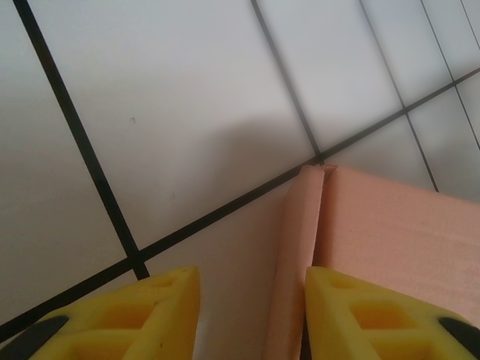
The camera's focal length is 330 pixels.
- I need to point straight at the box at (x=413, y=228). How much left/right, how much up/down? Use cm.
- 5.3cm to the right, then 0.6cm up.
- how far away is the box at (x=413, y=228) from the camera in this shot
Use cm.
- 10.6cm.
